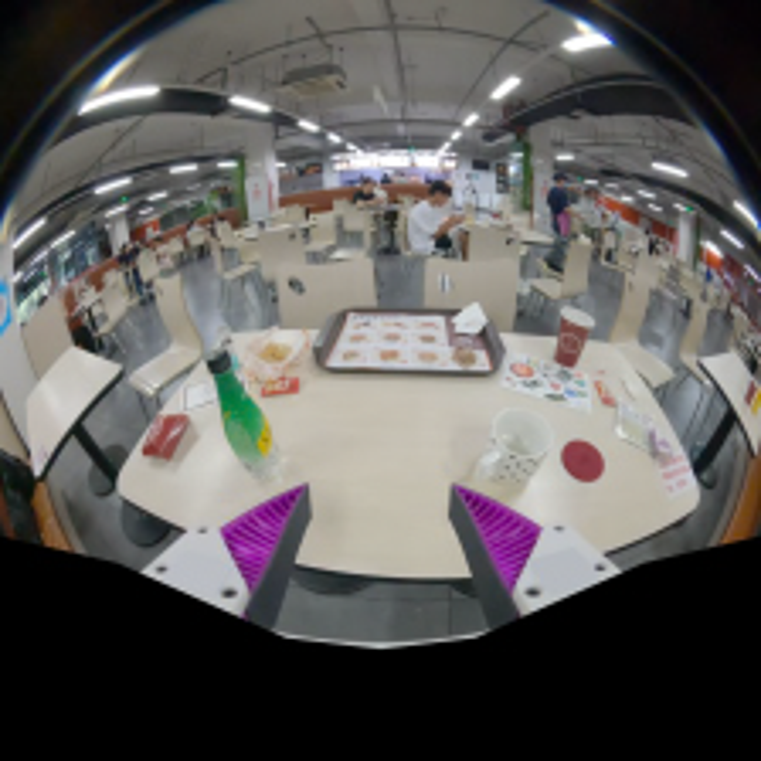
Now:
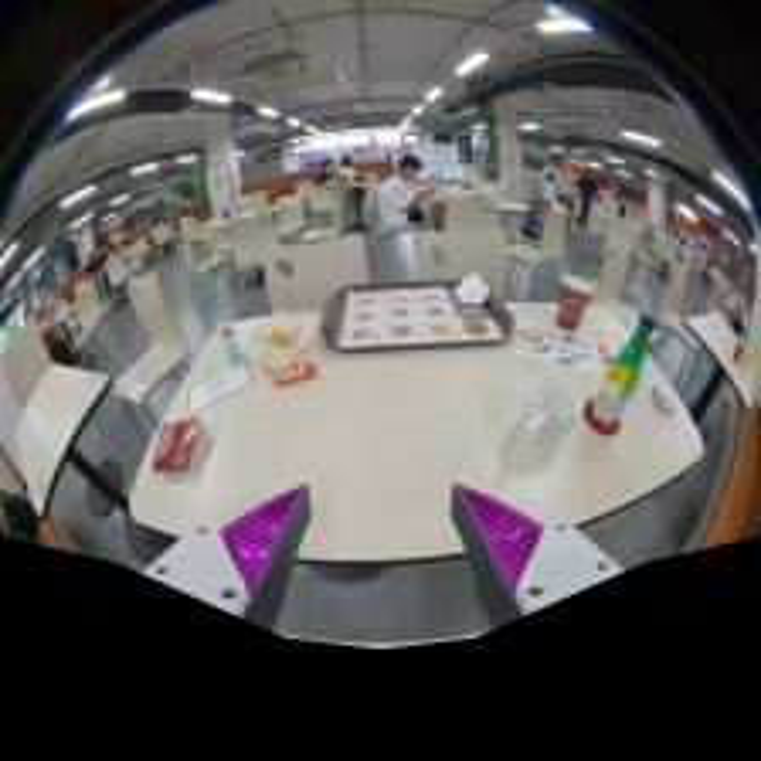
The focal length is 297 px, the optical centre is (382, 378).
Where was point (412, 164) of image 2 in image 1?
[443, 190]
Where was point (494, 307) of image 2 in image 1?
[489, 338]
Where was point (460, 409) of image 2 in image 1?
[426, 437]
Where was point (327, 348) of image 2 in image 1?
[315, 365]
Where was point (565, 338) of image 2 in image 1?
[560, 374]
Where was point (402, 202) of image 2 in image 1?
[431, 227]
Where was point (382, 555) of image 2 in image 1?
[314, 562]
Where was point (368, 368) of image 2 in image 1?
[348, 388]
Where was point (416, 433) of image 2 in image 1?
[376, 455]
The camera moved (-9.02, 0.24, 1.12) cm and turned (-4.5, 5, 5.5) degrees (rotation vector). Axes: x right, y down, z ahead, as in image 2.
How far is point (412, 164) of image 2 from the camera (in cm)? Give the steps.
In image 1: (443, 190)
Lens distortion: too large to triangulate
Depth ≈ 204.1 cm
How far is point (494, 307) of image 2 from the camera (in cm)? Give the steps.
In image 1: (489, 338)
Lens distortion: too large to triangulate
Depth ≈ 68.0 cm
